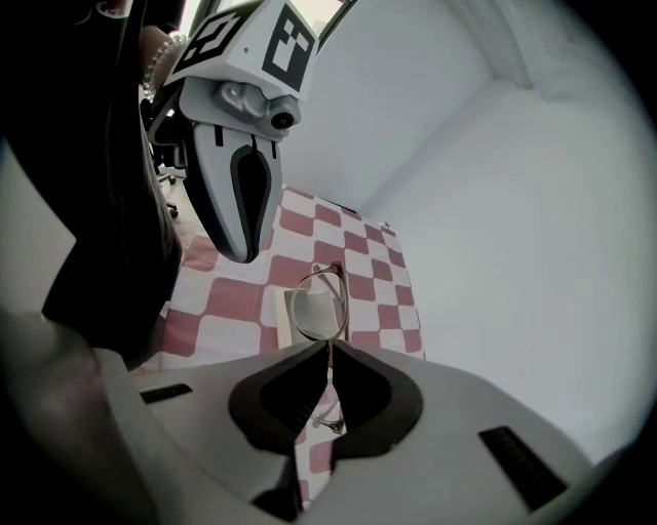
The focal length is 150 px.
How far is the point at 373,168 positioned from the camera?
128.7 centimetres

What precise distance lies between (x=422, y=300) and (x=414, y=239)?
1.513ft

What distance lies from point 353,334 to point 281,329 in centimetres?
15.5

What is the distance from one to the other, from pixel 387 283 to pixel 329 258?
199 millimetres

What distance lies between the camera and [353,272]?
388 mm

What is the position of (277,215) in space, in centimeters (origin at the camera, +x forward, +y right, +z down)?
(34.6, -12.4, -11.0)

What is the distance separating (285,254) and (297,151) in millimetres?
1190

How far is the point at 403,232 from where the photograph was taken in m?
1.185

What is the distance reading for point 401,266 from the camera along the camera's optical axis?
520mm

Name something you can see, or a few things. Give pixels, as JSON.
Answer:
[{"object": "glasses", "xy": [317, 306]}]

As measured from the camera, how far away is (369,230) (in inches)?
20.18

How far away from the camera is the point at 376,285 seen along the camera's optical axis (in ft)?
1.341

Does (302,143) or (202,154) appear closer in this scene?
(202,154)

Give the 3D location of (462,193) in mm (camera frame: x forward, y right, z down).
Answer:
(773, 857, -449)

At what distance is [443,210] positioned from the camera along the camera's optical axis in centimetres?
89.1

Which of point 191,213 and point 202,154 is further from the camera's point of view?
point 191,213

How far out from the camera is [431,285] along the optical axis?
92.5cm

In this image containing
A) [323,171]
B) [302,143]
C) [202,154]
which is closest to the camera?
[202,154]
